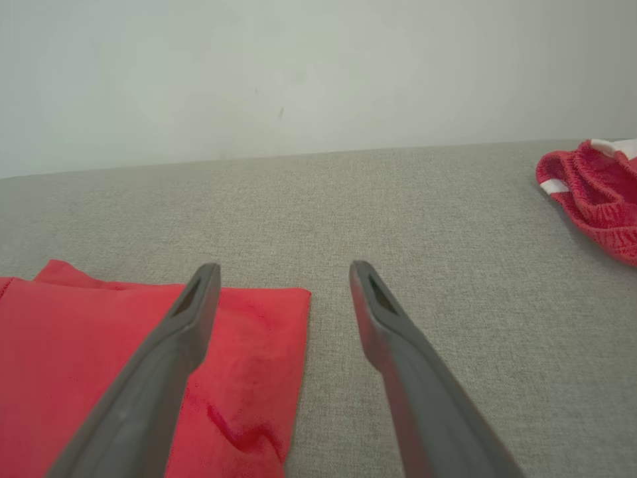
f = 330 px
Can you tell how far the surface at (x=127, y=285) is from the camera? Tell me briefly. 227 mm.
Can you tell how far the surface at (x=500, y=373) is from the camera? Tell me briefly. 170 mm.
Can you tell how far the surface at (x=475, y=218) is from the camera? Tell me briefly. 262 mm.
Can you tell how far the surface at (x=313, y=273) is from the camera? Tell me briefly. 230 mm.
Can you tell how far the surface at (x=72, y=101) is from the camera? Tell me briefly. 530 mm.
